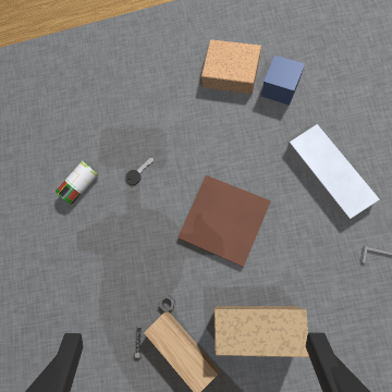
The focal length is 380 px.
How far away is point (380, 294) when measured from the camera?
16.21 inches

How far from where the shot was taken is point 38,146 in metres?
0.491

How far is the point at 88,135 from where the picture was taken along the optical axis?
1.601ft

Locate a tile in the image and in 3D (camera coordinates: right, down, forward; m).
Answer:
(224, 220), at (0.033, 0.028, 0.437)

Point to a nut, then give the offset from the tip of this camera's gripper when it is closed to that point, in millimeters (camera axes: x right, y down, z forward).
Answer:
[161,303], offset (-38, 68, 284)

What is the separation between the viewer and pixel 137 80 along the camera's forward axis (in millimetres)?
500

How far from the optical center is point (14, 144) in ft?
1.626

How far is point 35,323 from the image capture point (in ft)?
1.436

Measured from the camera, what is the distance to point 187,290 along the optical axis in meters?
0.431

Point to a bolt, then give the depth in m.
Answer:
(138, 344), 0.416 m

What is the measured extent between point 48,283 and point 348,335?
343 millimetres

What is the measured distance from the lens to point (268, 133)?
465 millimetres

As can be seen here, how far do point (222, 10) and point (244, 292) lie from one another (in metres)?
0.369

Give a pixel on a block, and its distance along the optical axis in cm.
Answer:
(182, 352), 38.8 cm

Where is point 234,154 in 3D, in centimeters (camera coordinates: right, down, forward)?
(4.7, -5.1, 46.3)

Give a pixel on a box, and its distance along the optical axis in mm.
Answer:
(260,331), 350 mm

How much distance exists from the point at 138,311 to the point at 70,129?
252mm

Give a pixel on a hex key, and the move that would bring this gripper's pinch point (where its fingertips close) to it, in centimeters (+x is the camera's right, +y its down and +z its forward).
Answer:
(383, 253), offset (20.2, 0.9, 28.0)

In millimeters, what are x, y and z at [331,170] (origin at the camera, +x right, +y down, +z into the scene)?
(150, -28, 426)

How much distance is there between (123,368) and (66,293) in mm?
109
